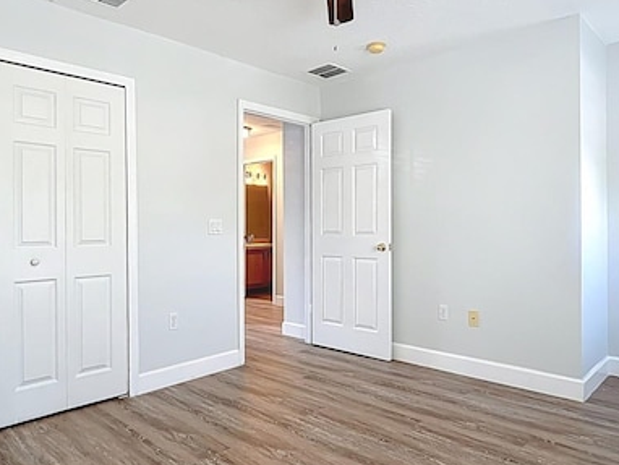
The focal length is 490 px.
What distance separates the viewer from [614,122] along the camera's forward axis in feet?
12.1

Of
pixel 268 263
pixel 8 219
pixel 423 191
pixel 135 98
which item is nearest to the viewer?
pixel 8 219

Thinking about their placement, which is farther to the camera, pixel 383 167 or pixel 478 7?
pixel 383 167

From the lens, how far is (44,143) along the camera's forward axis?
115 inches

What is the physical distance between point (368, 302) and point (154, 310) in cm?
177

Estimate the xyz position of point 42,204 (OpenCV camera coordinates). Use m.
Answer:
(-1.59, -0.16, 2.92)

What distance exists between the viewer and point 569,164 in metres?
3.23

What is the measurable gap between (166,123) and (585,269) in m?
3.04

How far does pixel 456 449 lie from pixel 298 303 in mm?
2689

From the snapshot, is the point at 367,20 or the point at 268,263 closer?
the point at 367,20

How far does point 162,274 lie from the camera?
349 cm

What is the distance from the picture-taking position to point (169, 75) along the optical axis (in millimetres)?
3513

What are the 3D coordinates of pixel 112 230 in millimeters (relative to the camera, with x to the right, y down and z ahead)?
(-1294, -12, 3217)

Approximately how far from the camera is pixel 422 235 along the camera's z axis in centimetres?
401

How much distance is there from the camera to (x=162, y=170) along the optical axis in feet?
11.4

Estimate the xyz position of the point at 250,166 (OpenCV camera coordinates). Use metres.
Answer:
(-0.98, -1.10, 8.11)

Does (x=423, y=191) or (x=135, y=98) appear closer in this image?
(x=135, y=98)

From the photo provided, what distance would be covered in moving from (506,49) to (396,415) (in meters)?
2.61

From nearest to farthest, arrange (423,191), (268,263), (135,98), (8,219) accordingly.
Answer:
(8,219), (135,98), (423,191), (268,263)

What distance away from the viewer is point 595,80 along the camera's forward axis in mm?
3486

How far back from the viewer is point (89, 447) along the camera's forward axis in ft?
8.33

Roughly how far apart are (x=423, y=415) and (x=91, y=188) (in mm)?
2492

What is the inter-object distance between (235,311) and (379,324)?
1.21 metres
